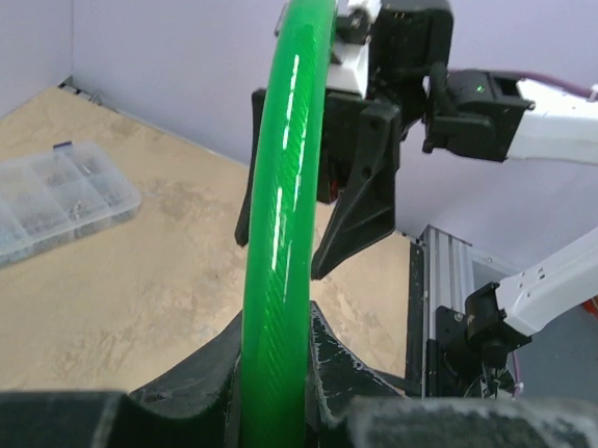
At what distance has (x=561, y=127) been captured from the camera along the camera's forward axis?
0.38 metres

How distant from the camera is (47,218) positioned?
0.56 m

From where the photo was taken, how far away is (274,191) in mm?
84

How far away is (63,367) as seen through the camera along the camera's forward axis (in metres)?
0.48

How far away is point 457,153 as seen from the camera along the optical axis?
39.2 cm

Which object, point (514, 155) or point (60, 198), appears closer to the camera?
point (514, 155)

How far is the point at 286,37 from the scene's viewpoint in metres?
0.10

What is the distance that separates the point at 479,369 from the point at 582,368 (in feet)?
0.96

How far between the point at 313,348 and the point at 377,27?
327 millimetres

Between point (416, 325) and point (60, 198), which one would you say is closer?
point (60, 198)

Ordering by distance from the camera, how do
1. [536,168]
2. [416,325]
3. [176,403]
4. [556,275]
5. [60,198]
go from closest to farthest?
1. [176,403]
2. [556,275]
3. [60,198]
4. [416,325]
5. [536,168]

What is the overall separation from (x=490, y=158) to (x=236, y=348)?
367 millimetres

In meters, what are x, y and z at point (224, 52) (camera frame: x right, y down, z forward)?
(-0.124, -0.284, 0.748)

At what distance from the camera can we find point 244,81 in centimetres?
77.3

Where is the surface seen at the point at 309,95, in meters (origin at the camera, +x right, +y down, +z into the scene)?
(0.002, -0.026, 0.090)

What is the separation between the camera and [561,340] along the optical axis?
790 millimetres

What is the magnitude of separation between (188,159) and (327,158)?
1.651ft

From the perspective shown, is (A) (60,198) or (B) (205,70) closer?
(A) (60,198)

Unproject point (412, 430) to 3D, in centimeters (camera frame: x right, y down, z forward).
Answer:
(0.8, 1.5, 3.2)

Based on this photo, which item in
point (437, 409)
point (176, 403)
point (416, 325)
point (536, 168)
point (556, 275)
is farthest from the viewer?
point (536, 168)

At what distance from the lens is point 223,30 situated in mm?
725

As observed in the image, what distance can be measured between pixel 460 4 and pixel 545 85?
0.944 ft

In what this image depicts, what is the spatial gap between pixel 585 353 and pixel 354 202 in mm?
719
